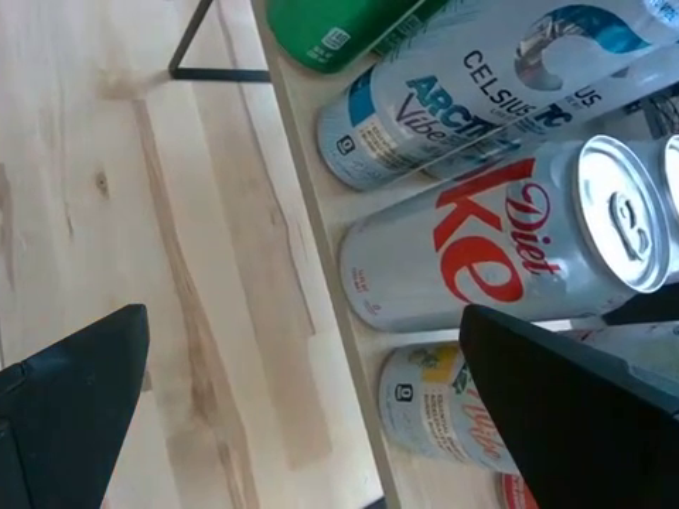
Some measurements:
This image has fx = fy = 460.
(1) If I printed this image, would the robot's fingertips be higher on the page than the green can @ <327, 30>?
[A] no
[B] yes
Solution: A
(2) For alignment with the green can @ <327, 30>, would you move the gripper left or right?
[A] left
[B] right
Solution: B
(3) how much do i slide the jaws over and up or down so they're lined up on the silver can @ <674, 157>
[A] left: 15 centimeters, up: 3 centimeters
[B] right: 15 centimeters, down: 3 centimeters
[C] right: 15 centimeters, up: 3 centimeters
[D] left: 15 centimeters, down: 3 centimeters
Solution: C
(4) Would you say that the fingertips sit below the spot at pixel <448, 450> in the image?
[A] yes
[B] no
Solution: B
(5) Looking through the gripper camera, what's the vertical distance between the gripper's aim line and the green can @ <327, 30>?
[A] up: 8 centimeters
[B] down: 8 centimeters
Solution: A
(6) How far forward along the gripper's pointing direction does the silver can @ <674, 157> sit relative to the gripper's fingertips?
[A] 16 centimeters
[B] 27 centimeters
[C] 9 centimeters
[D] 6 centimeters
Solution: C
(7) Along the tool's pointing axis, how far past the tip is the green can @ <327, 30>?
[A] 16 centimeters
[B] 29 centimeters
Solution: A
